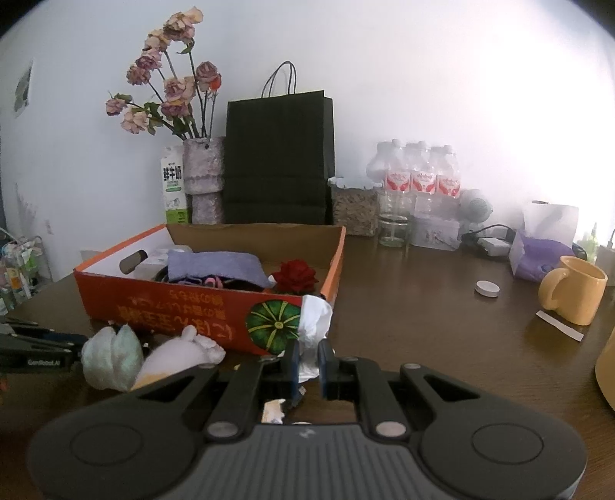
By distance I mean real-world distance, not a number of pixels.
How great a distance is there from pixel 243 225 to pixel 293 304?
267 millimetres

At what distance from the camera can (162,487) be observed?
3.4 centimetres

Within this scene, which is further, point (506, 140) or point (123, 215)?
point (123, 215)

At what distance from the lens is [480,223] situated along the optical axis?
1.959 ft

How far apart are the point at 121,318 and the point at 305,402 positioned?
0.241 m

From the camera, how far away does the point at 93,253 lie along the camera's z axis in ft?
3.552

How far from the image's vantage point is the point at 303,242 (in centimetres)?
44.9

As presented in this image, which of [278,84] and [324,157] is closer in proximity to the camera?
[324,157]

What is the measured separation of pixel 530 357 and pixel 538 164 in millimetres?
593

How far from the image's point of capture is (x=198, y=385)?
73 millimetres

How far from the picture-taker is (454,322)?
314 millimetres

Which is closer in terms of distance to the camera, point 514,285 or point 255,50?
point 514,285

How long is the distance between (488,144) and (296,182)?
0.493 metres

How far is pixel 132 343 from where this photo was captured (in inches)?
7.77

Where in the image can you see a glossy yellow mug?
[572,290]

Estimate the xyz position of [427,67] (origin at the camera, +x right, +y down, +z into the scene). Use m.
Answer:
(0.291, -0.515, 0.514)

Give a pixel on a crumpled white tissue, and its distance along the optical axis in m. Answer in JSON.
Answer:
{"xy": [315, 327], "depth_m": 0.139}

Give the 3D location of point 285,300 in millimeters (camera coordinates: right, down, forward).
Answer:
(-19, 19, 232)

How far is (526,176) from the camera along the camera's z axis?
0.548 m
